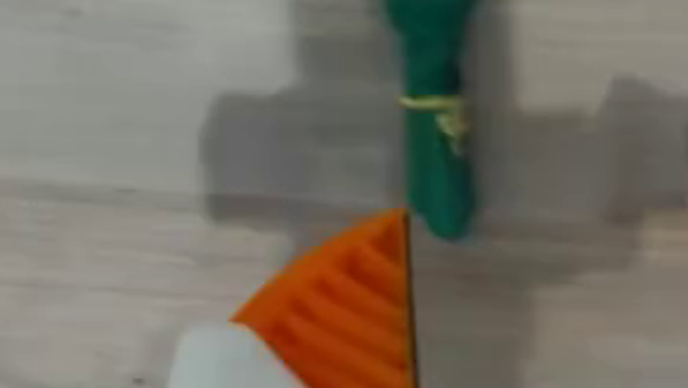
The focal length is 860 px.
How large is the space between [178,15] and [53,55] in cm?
4.5

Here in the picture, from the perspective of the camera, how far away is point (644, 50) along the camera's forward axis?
32.7 centimetres

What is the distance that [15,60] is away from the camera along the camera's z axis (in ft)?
1.02

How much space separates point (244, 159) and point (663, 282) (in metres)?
0.17

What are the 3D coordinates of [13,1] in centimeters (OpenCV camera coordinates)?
(-11.2, -6.5, 31.0)

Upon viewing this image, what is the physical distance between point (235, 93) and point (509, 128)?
0.10 m

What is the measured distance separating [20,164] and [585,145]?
208mm

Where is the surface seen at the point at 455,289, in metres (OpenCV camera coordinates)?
(0.044, 0.037, 0.332)

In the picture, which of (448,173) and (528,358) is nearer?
(448,173)

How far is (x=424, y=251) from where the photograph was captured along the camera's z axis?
329mm

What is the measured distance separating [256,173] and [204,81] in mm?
37

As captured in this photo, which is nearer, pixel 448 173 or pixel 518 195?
pixel 448 173

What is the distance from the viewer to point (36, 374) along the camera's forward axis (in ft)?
1.07

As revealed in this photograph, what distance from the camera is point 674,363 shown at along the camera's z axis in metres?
0.34

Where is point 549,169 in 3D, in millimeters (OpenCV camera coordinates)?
(80, -10, 330)

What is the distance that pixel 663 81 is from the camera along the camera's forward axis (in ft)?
1.08

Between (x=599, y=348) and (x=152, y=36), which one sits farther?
(x=599, y=348)

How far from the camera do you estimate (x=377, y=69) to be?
0.32 metres

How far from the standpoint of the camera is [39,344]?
1.061 ft

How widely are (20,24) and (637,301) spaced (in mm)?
252

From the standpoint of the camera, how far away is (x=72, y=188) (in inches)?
12.51
